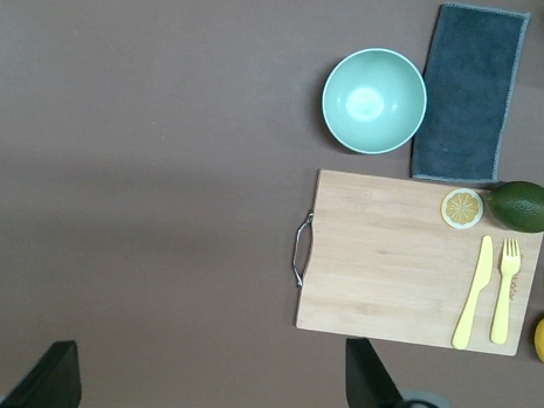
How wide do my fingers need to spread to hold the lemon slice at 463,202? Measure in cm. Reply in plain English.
The lemon slice at 463,202 is approximately 5.7 centimetres in width.
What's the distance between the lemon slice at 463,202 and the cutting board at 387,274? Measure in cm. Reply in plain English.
The distance separating the lemon slice at 463,202 and the cutting board at 387,274 is roughly 14.5 centimetres.
